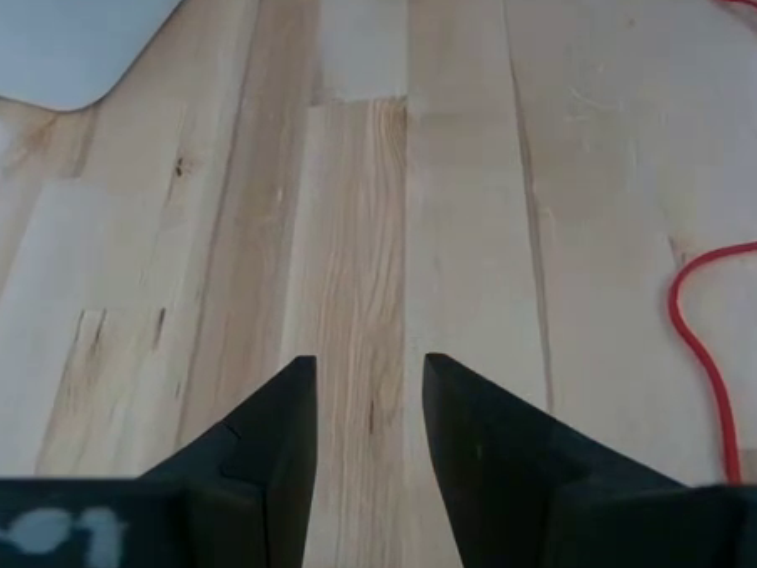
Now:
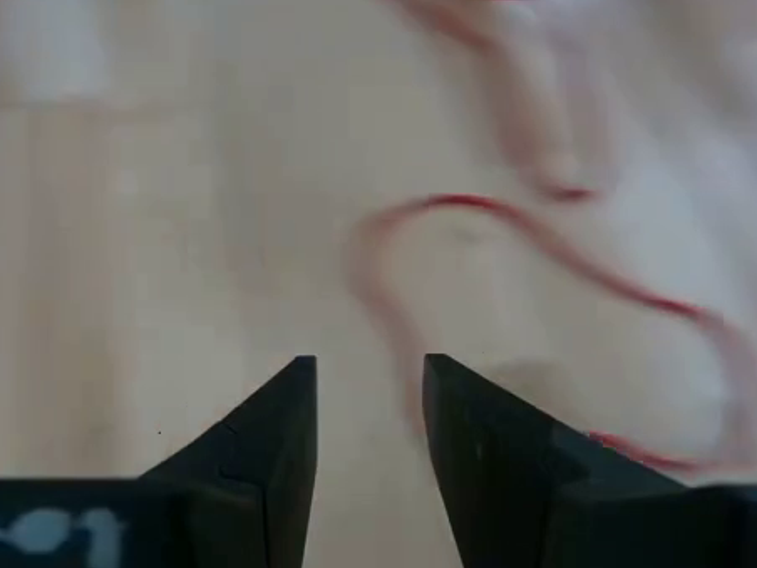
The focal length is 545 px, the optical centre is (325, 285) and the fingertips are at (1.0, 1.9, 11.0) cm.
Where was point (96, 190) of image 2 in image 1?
[399, 187]
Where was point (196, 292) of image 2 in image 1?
[489, 299]
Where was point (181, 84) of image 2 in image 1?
[489, 90]
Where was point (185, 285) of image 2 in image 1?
[478, 290]
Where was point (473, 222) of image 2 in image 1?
out of view
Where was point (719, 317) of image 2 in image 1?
out of view
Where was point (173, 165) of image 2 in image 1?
[476, 170]
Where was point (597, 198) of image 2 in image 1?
out of view
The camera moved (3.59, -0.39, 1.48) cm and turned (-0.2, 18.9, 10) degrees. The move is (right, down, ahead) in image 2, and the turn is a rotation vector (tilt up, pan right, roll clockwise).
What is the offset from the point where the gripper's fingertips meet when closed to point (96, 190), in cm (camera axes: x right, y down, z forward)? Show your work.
Same point in image 1: (399, 187)
Lens distortion: small
Corrected for the turn = (399, 187) rotated by (0.2, -18.9, -10) degrees = (199, 188)
Shift in x = 199 - 96 = 103 px
Pixels from centre = 199 - 325 = -126 px
Depth = (focal length * move right - pixels from centre * move ahead) / shift = (545 * 3.59 - (-126) * 1.48) / 103 = (1956.55 - (-186.48)) / 103 = 2143.03 / 103 = 20.8 cm
Right of the camera = (x - centre x) * depth / focal length = (96 - 325) * 20.8 / 545 = -8.7 cm
Down from the camera = (y - centre y) * depth / focal length = (190 - 285) * 20.8 / 545 = -3.6 cm
Offset = (right, down, depth) - fingertips = (-8.7, -3.6, 20.8) - (1.0, 1.9, 11.0) = (-9.7, -5.5, 9.8) cm
Between the fingers? no
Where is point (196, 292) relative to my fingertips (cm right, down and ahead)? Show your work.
Same point in image 1: (489, 299)
Lens distortion: small
Corrected for the turn = (489, 299) rotated by (0.2, -18.9, -10) degrees = (305, 284)
Shift in x = 305 - 196 = 109 px
Pixels from centre = 305 - 325 = -20 px
Depth = (focal length * move right - pixels from centre * move ahead) / shift = (545 * 3.59 - (-20) * 1.48) / 109 = (1956.55 - (-29.6)) / 109 = 1986.15 / 109 = 18.2 cm
Right of the camera = (x - centre x) * depth / focal length = (196 - 325) * 18.2 / 545 = -4.3 cm
Down from the camera = (y - centre y) * depth / focal length = (292 - 285) * 18.2 / 545 = 0.2 cm
Offset = (right, down, depth) - fingertips = (-4.3, 0.2, 18.2) - (1.0, 1.9, 11.0) = (-5.3, -1.7, 7.2) cm
Between the fingers? no
